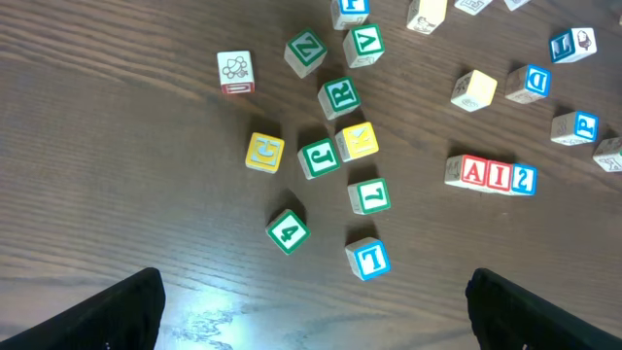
width of the green-lettered block at pixel (288,232): 3.4 cm
the green-lettered block at pixel (288,232) distance from the yellow block at pixel (266,146): 8.1 cm
the yellow block at pixel (266,146) breadth: 3.0 cm
